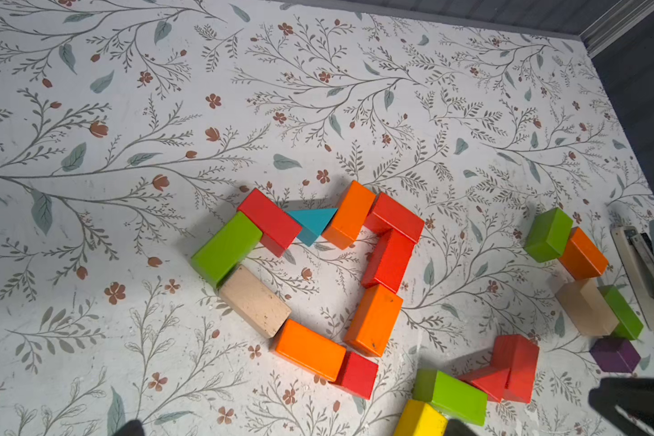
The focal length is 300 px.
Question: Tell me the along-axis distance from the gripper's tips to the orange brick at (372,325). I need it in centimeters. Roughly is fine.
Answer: approximately 17 cm

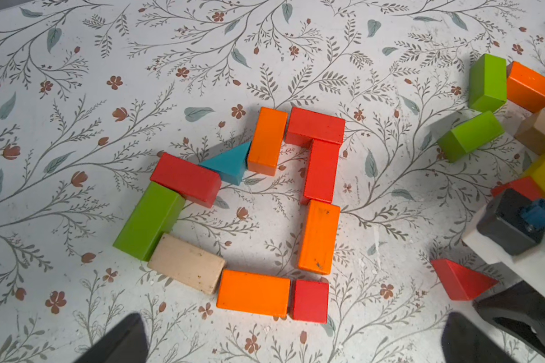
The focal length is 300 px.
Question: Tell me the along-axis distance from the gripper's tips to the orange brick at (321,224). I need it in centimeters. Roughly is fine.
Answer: approximately 16 cm

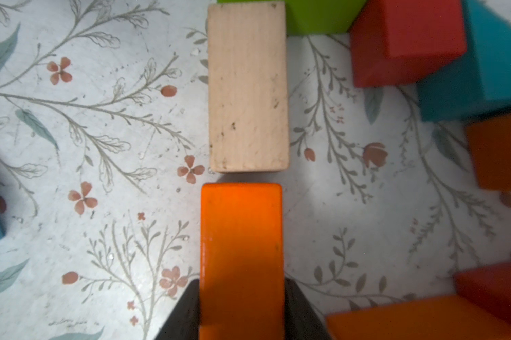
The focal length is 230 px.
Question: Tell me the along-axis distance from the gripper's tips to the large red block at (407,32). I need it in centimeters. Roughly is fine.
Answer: approximately 3 cm

